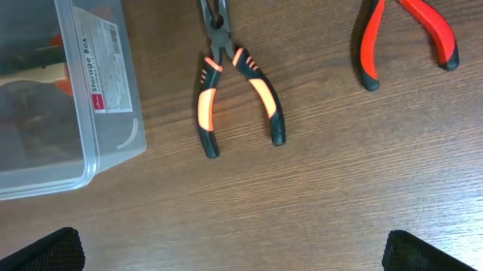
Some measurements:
gap fingertips the red-handled pliers at pixel (431, 18) (centimetres):
23.7
required lateral move for the container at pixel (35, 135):
left
camera range to the container (centimetres):
35.5
